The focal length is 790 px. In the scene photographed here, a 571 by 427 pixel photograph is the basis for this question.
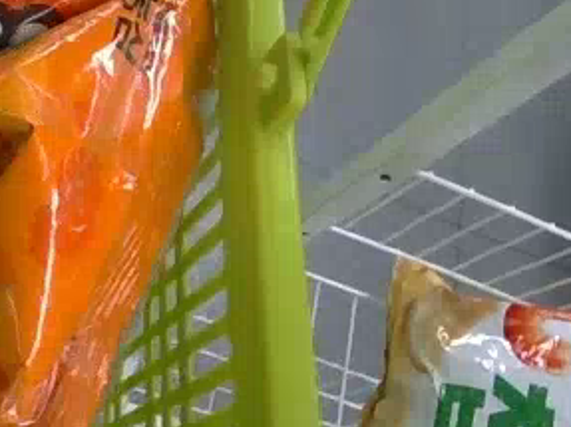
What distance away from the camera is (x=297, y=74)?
15.3 cm

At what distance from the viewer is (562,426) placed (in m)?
0.38

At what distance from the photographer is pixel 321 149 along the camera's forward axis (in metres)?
1.37

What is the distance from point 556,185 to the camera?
5.151ft

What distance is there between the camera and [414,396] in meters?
0.40

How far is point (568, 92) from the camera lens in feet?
5.52

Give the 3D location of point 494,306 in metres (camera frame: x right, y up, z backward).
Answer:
(0.102, -0.046, -0.414)

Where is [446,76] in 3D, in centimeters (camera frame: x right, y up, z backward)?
(30.3, 26.5, -155.8)

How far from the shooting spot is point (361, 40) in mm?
1498

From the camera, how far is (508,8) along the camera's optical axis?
5.611 feet

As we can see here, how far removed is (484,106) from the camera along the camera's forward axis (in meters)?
0.30
